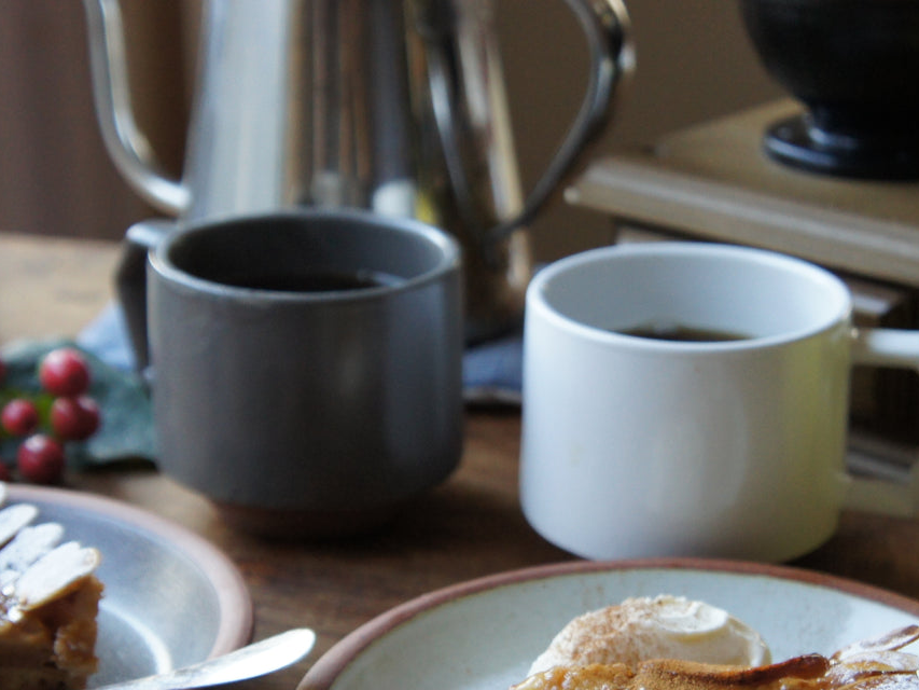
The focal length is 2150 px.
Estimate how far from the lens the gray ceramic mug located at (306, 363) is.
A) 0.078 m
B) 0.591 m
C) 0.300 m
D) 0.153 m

B

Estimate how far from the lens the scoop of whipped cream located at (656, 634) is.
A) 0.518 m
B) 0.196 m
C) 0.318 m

A

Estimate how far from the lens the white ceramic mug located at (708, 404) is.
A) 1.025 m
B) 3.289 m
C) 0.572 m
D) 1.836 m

C

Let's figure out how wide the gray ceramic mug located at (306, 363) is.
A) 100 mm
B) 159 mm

A

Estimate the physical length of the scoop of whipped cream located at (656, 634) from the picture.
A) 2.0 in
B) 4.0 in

A

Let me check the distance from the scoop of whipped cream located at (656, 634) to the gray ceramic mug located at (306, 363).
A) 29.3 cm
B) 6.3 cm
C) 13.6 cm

C

